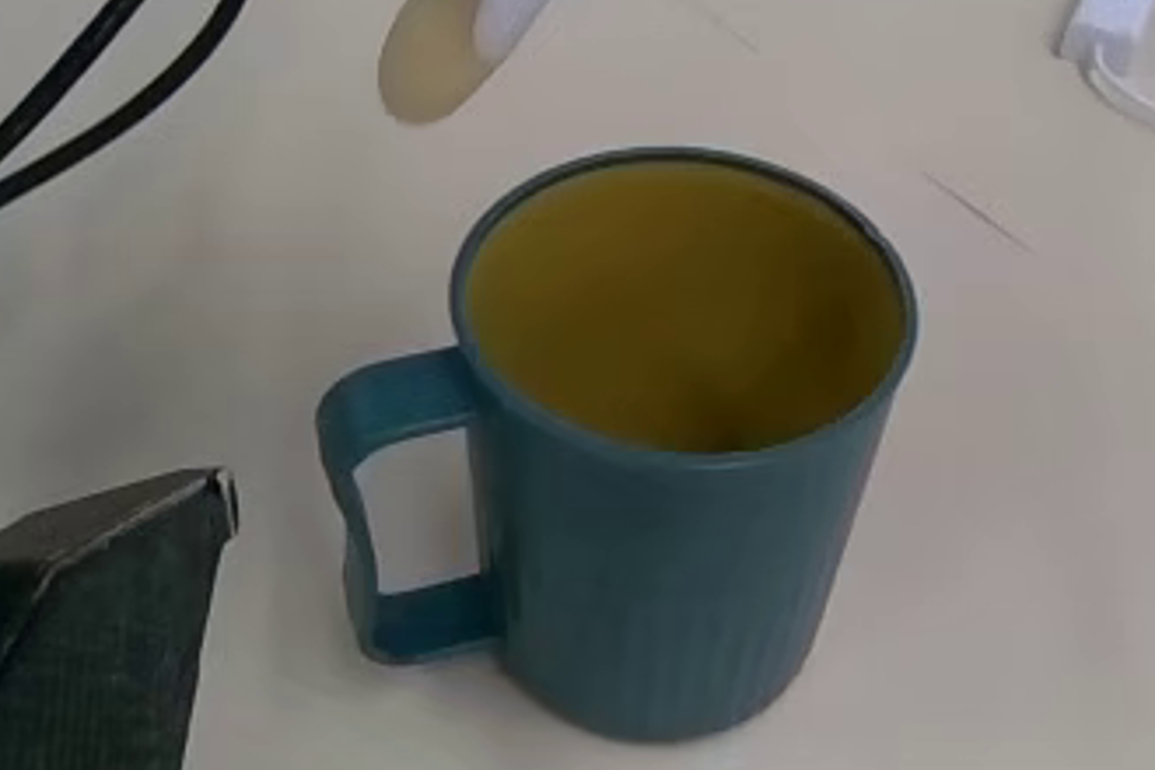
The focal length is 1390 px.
Operator: The mug at column 687, row 327: how wide?
A. 5.3cm
B. 3.4cm
C. 8.3cm
Robot: C.
Operator: What is the depth value of the handle at column 407, row 397?
A. 99.5cm
B. 48.4cm
C. 204.8cm
D. 23.5cm
Robot: D.
